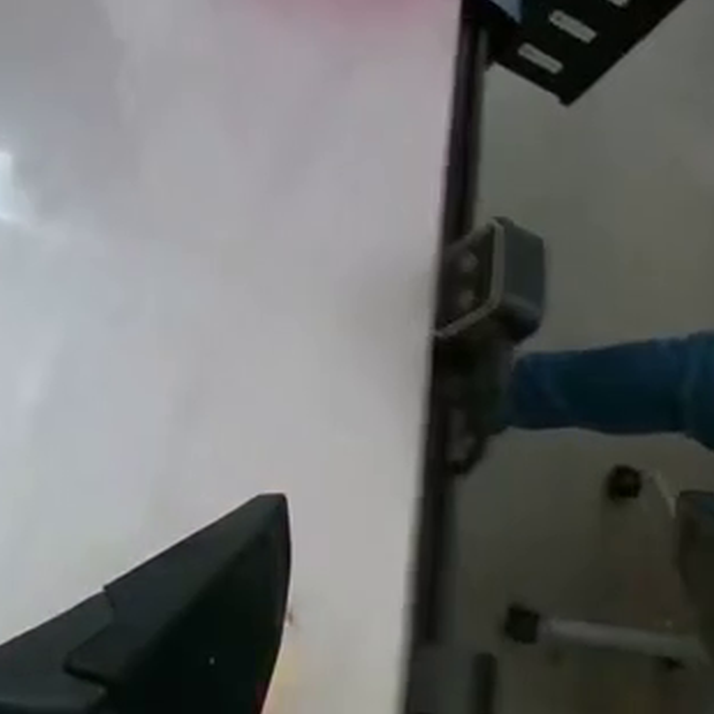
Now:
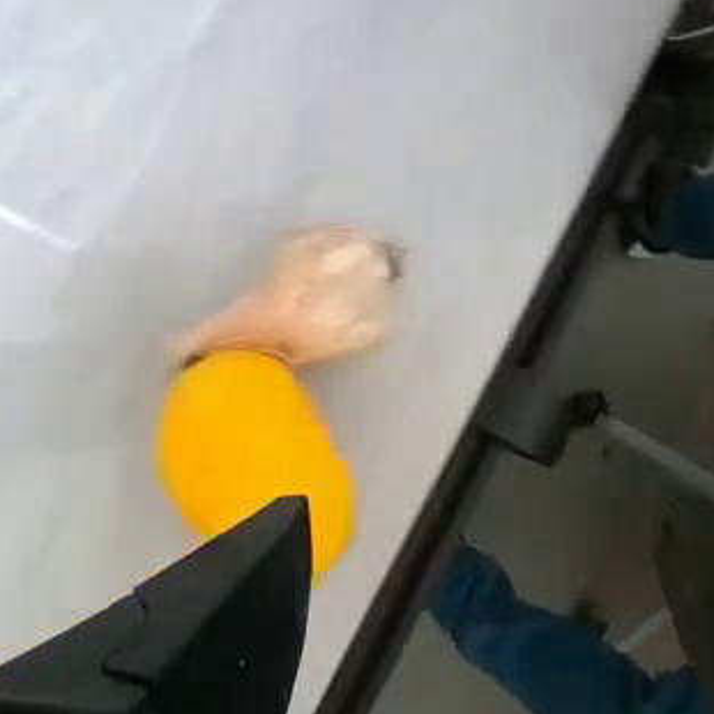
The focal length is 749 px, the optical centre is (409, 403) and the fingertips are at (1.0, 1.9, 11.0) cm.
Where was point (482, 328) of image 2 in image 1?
[380, 619]
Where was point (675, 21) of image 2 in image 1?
[436, 317]
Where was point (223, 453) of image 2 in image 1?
out of view
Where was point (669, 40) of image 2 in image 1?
[437, 334]
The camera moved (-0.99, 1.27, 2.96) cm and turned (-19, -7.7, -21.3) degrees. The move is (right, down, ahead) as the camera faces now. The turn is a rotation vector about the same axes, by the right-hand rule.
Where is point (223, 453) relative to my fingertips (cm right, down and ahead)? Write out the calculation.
In image 1: out of view, so can't triangulate
Depth ≈ 19.8 cm
Right of the camera = (x − centre x) × depth / focal length = (223 − 409) × 19.8 / 749 = -4.9 cm
Down from the camera = (y − centre y) × depth / focal length = (453 − 403) × 19.8 / 749 = 1.3 cm
From the fingertips = (right, down, depth) − fingertips = (-4.9, 1.3, 19.8) − (1.0, 1.9, 11.0) = (-5.9, -0.6, 8.8) cm
If I closed now, would that point be between the fingertips? no
